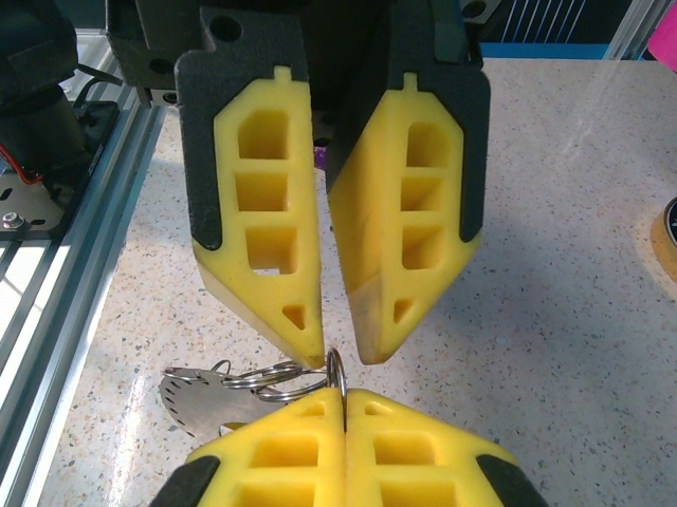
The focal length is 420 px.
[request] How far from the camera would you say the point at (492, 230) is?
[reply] roughly 36.5 centimetres
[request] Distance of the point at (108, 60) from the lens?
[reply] roughly 53.3 centimetres
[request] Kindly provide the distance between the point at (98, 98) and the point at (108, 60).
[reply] roughly 9.9 centimetres
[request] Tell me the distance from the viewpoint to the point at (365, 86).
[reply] roughly 10.5 centimetres
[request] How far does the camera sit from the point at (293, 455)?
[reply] roughly 7.3 centimetres
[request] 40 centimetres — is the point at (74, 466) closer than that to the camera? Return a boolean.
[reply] true
